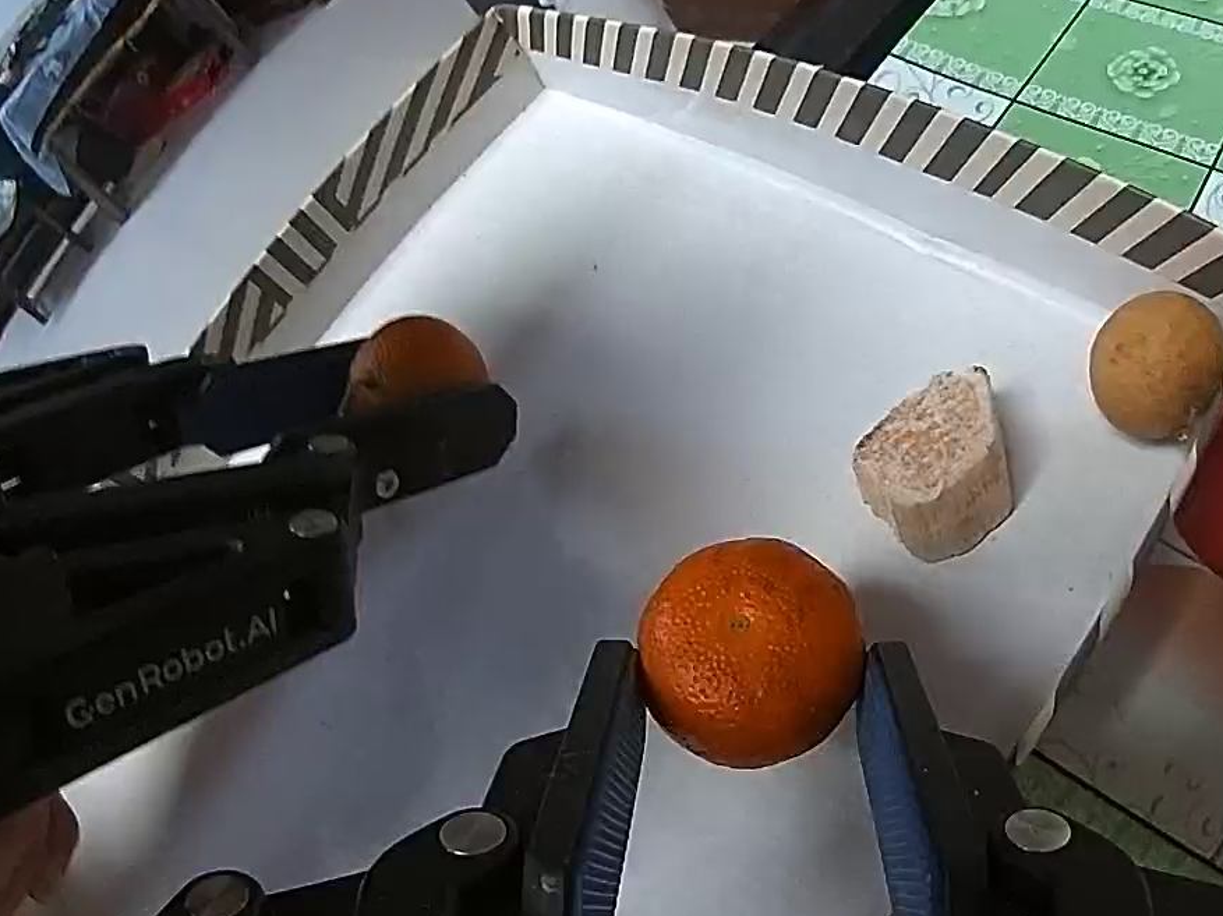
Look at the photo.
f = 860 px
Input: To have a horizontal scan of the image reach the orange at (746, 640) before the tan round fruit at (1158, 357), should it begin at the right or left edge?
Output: left
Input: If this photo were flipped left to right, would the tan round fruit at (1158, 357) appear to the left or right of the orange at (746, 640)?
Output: left
